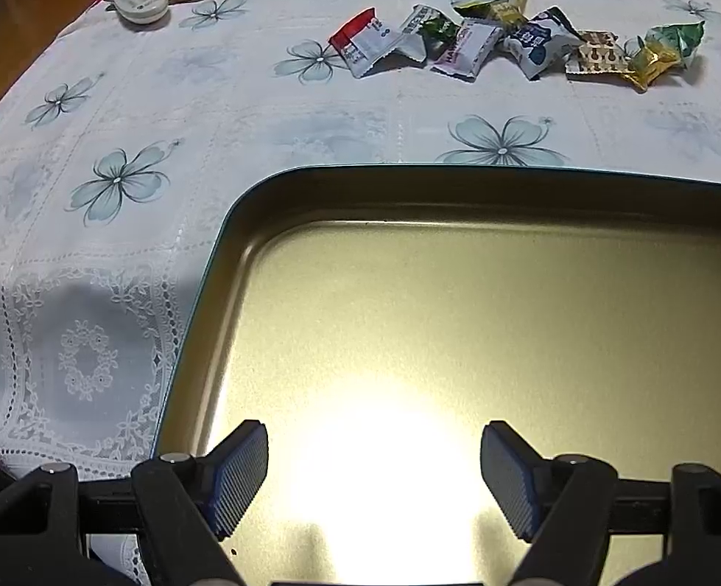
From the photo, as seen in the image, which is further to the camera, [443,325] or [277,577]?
[443,325]

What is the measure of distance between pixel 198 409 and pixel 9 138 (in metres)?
0.371

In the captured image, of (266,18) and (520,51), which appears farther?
(266,18)

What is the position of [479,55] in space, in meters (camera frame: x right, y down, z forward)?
(0.086, -0.174, 0.370)

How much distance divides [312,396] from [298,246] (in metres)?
0.083

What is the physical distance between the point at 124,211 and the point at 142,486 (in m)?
0.276

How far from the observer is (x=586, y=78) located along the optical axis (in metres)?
0.364

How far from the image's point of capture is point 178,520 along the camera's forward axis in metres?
0.076

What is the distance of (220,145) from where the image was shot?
35.1 cm

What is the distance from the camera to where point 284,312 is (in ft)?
0.833

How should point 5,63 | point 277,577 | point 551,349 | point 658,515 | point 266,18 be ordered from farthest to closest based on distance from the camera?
1. point 5,63
2. point 266,18
3. point 551,349
4. point 277,577
5. point 658,515

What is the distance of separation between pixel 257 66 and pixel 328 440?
0.323 metres

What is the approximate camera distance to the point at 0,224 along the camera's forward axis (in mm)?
338

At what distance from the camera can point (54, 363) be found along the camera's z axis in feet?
0.985

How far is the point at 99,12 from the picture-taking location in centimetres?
57.6

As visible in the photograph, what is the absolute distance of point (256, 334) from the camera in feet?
0.813

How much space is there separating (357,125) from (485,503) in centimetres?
24.9

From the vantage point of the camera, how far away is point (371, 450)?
0.691 feet

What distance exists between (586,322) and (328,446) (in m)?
0.127

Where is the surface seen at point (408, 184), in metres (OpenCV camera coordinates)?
(0.023, -0.053, 0.267)

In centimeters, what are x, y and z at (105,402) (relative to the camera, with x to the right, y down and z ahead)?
(-14.7, 6.2, 28.8)

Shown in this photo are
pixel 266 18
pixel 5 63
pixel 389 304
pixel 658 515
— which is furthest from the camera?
pixel 5 63

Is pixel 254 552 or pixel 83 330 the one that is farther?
pixel 83 330
